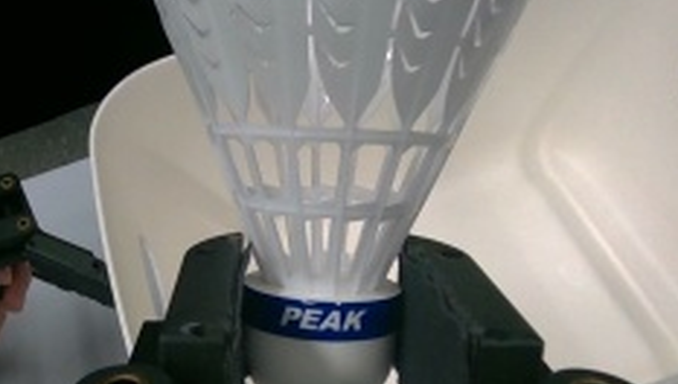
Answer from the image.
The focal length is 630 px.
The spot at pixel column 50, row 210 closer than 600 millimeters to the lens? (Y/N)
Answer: Y
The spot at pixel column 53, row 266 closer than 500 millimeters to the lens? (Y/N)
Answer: Y
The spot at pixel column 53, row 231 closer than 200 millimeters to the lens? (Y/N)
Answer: N
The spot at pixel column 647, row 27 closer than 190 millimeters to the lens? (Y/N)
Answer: N
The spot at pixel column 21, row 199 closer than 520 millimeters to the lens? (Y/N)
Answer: Y
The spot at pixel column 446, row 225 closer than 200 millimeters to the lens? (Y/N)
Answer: N
